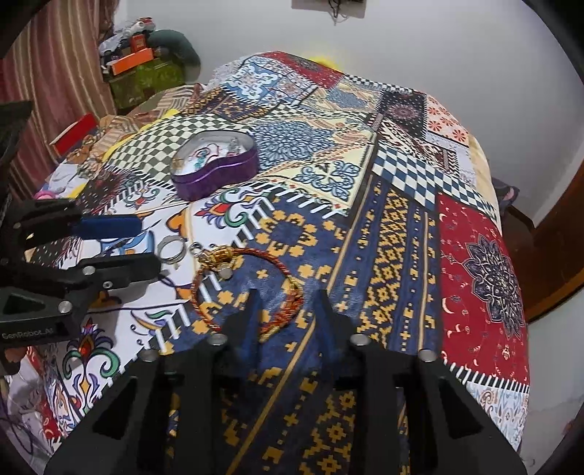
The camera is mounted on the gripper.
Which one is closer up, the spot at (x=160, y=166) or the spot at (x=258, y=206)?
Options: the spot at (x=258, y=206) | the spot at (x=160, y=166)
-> the spot at (x=258, y=206)
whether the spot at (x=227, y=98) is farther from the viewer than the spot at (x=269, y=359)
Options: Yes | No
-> Yes
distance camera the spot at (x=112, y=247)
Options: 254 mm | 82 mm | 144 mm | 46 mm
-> 144 mm
